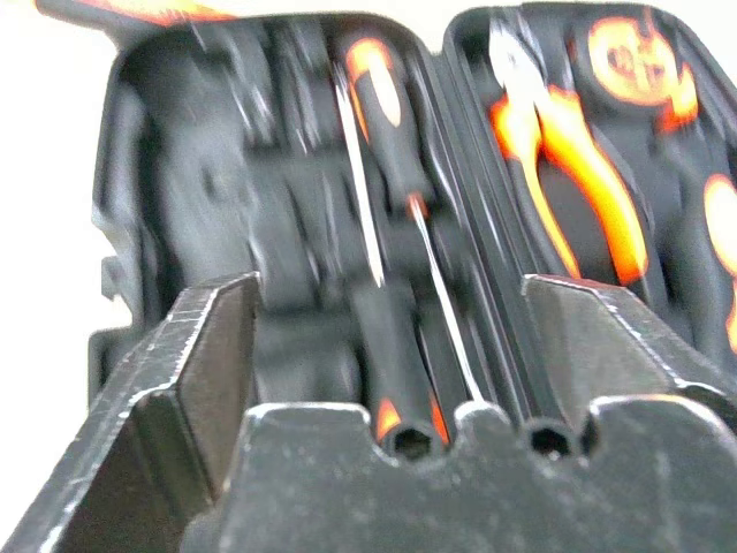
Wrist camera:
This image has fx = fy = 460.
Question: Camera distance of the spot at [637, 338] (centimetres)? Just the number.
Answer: 6.5

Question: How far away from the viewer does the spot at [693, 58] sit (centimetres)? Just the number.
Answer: 20.9

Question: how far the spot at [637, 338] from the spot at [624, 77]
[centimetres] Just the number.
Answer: 18.4

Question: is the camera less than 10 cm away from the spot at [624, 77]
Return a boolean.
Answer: false

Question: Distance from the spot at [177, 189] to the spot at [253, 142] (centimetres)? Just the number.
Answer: 3.6

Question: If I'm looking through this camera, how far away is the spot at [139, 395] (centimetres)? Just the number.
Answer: 5.7

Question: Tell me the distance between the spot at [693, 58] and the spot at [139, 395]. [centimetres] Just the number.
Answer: 26.1

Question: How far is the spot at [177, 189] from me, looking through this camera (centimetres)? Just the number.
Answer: 18.6

